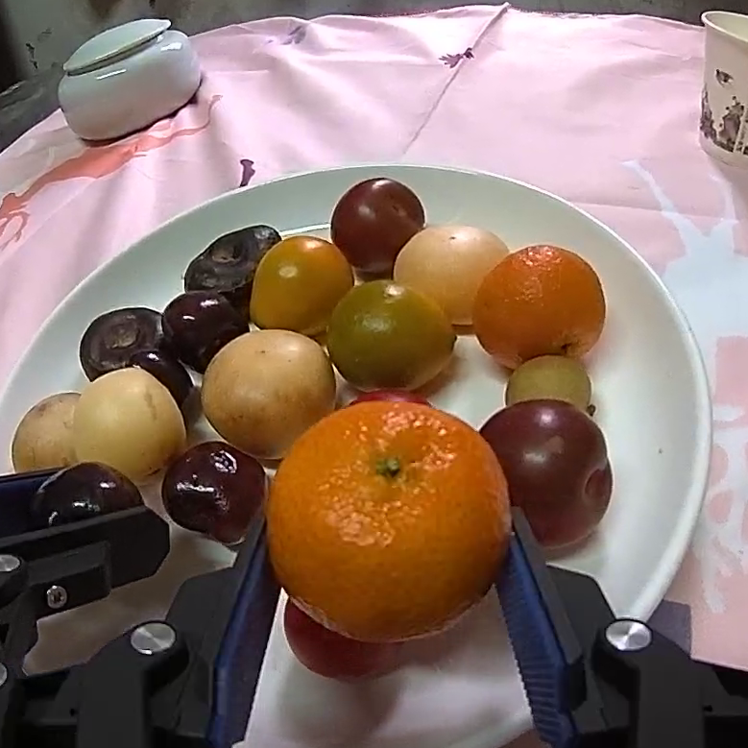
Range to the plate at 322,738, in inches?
5.0 inches
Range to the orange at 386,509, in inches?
3.7 inches
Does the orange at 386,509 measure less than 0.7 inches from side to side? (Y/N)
N
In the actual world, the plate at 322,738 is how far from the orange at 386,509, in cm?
8.0 centimetres
